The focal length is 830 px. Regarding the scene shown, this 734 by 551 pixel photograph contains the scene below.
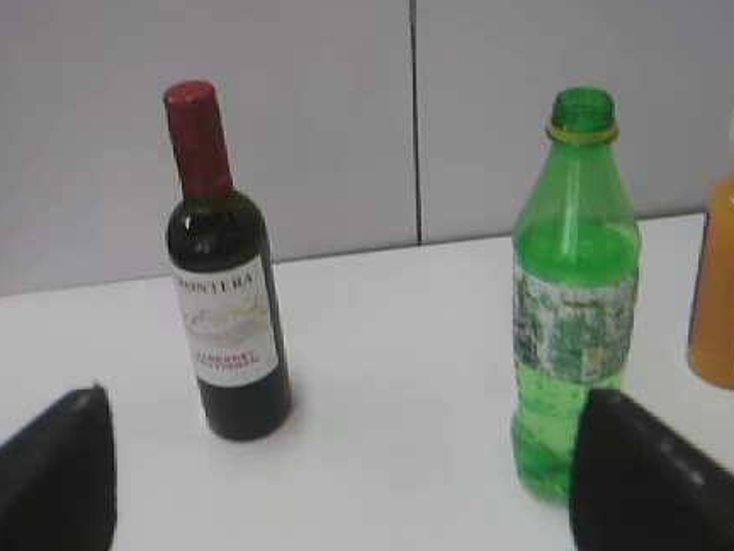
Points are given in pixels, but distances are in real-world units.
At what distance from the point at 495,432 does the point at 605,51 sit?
1.041 feet

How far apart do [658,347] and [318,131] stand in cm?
30.5

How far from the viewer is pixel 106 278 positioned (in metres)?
0.72

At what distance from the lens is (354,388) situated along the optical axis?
1.959ft

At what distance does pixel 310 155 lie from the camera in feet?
2.24

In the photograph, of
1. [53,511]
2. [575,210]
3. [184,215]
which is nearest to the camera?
[53,511]

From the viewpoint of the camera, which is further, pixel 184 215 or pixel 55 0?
pixel 55 0

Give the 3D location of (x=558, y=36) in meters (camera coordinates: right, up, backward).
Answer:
(0.149, 0.187, -0.652)

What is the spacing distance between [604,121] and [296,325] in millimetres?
329

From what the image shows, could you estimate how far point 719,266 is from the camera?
530 millimetres

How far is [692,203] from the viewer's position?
0.76m

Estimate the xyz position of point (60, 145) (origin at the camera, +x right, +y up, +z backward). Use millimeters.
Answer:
(-243, 103, -647)

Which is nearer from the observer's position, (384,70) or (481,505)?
(481,505)

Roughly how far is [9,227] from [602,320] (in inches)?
19.31

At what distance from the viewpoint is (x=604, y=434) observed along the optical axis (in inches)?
4.33

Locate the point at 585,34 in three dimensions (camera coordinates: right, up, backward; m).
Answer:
(0.170, 0.188, -0.654)

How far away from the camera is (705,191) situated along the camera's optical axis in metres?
0.76

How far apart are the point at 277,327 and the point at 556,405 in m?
0.18

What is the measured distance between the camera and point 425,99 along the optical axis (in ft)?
2.19

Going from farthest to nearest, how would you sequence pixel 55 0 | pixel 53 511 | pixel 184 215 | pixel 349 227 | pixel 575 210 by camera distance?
pixel 349 227, pixel 55 0, pixel 184 215, pixel 575 210, pixel 53 511

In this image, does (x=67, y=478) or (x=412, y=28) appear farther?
(x=412, y=28)

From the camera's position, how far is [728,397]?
578 millimetres

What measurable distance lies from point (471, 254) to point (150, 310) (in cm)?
27.8
